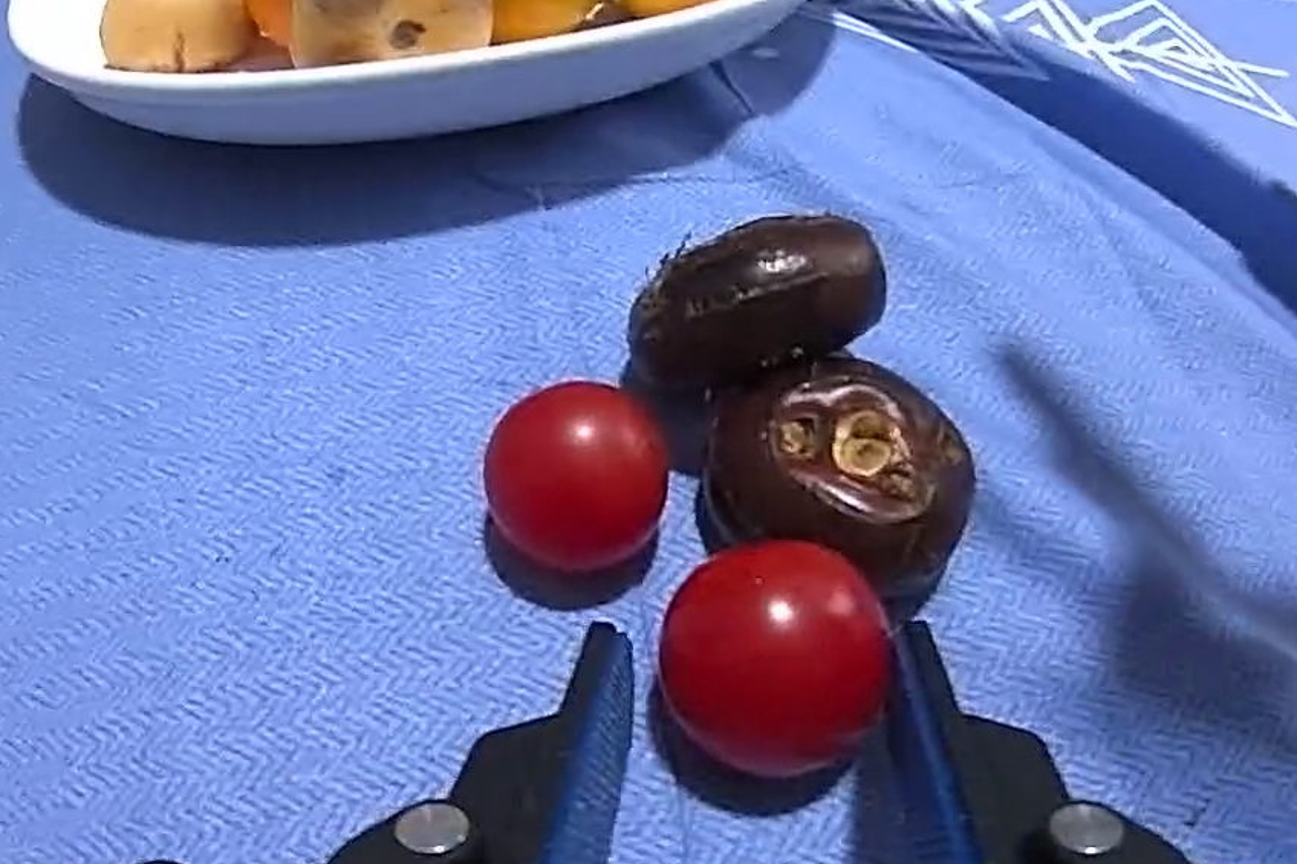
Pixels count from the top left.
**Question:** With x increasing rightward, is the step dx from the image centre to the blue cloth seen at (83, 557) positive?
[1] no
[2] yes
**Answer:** 1

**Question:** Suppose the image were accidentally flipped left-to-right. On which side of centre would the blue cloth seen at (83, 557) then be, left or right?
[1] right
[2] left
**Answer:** 1

